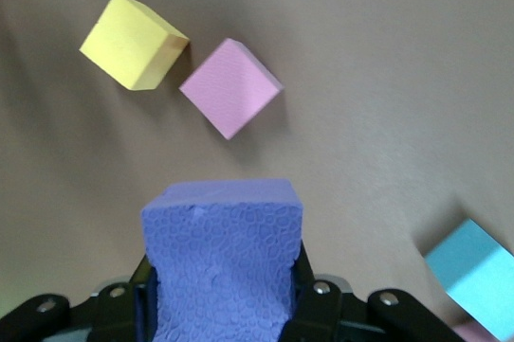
- Is pulling the yellow block at 133,45 to the right in the photo a way to move it away from the pink block at 472,332?
- no
- Suppose the textured pink foam cube at 229,87 gets carried past the yellow block at 133,45 to its far side. Would it go right or left across the image?
- left
- To get the pink block at 472,332 sliding away from the purple block at 224,239, which side of it do I hit, left or right, camera view?
- left
- Moving straight from the camera at a steady speed, which of the yellow block at 133,45 or the purple block at 224,239 would be reached later?
- the yellow block
